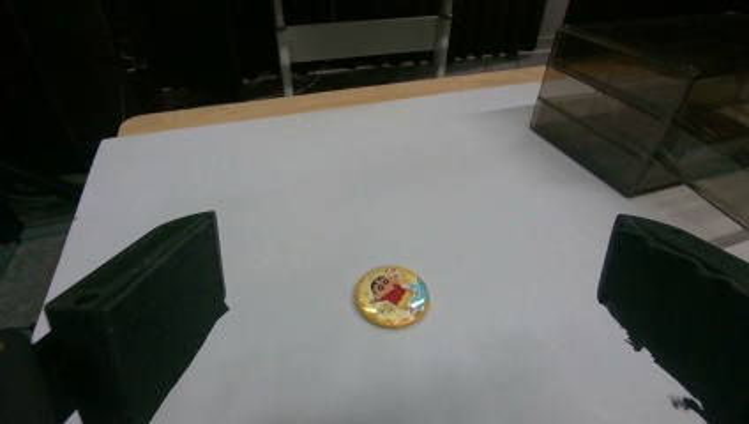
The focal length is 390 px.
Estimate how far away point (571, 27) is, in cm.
34.1
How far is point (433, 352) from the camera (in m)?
0.20
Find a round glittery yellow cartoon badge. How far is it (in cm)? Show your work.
Pixel: (391, 295)
Edge pixels: (355, 296), (428, 296)
Span in the image = 428 - 355 = 73 px
True span ≈ 4.3 cm
Distance from the camera = focal length * true span / span in the image = 390 * 4.3 / 73 = 23.0 cm
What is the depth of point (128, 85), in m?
1.33
